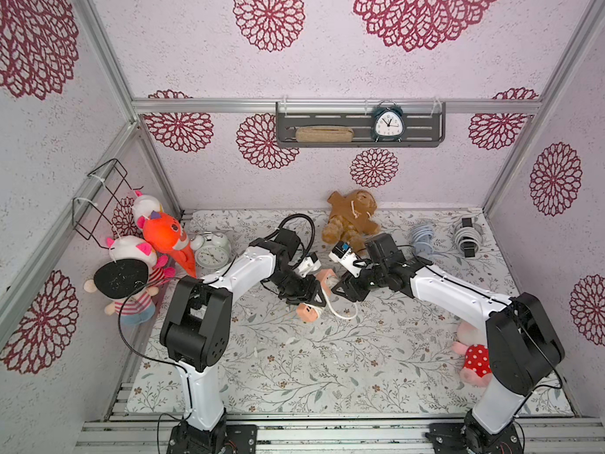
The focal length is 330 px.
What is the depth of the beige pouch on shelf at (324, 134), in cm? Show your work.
Actual size ≈ 16.4 cm
Edge pixels: (295, 134), (354, 134)
Size in the image = 354 - 295 = 59 px
Distance = focal length · actual size / size in the image = 330 · 16.4 / 59 = 91.7 cm
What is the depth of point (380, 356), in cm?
88.8
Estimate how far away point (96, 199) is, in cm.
77.3
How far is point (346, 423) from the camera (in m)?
0.787
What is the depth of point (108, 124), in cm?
87.8
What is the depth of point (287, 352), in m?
0.900
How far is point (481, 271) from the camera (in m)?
1.068
